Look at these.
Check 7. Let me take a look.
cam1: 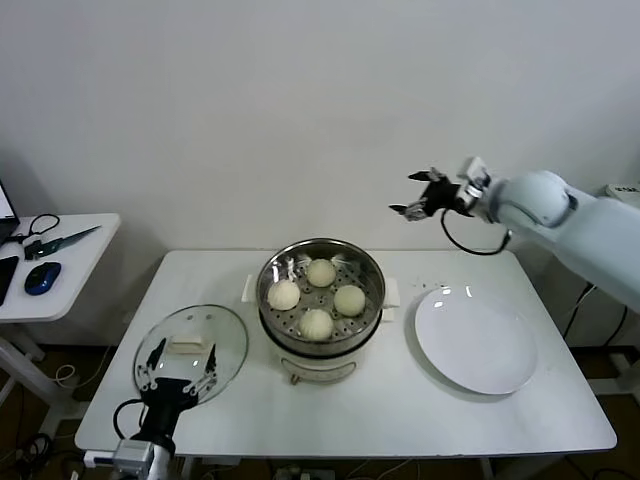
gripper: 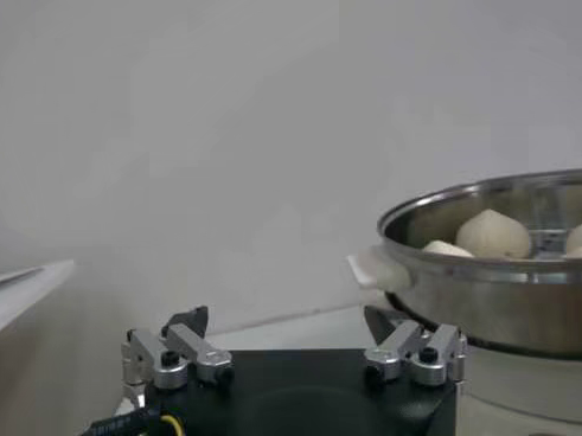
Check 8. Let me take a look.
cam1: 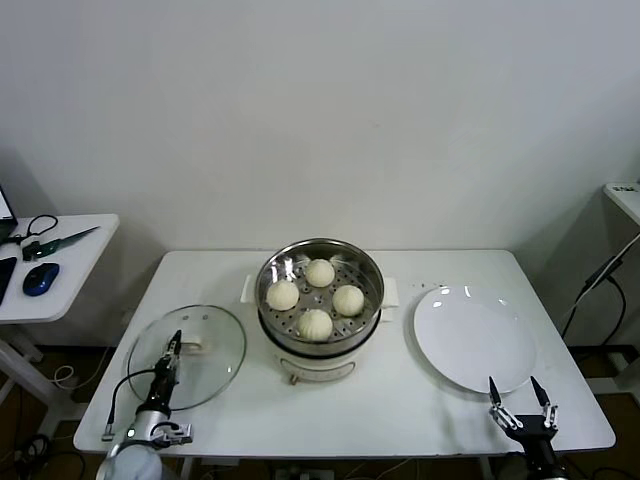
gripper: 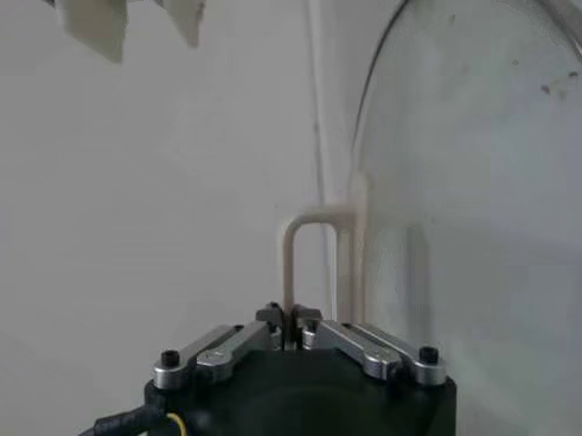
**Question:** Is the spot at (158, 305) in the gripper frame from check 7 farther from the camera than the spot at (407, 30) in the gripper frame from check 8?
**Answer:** Yep.

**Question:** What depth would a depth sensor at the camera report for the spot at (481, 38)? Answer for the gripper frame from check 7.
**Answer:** 64.9 centimetres.

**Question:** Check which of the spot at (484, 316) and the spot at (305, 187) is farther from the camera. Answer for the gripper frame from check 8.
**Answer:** The spot at (305, 187).

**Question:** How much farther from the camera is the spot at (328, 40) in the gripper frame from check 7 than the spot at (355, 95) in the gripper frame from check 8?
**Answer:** 29.5 centimetres.

